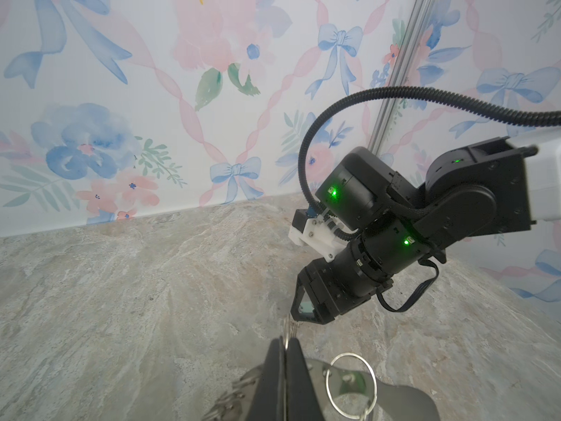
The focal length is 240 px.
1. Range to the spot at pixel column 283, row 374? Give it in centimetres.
7.3 centimetres.
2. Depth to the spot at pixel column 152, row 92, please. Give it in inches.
18.5 inches.
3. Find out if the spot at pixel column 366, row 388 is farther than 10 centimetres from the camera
Yes.
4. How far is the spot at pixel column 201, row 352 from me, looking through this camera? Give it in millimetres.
316 millimetres.
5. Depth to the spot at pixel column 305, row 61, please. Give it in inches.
22.8 inches.
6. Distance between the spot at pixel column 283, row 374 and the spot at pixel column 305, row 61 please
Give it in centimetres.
64.1 centimetres.
